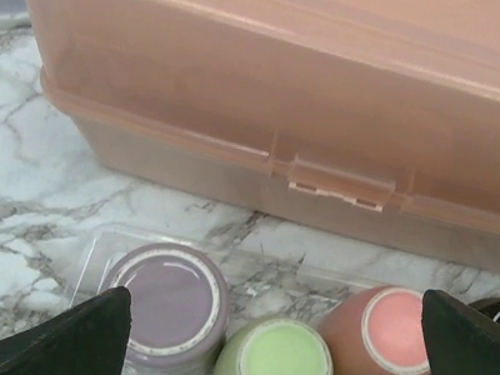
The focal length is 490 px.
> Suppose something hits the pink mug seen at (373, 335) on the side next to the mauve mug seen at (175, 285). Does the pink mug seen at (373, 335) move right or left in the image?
Right
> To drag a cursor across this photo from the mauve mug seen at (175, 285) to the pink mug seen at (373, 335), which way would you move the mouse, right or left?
Right
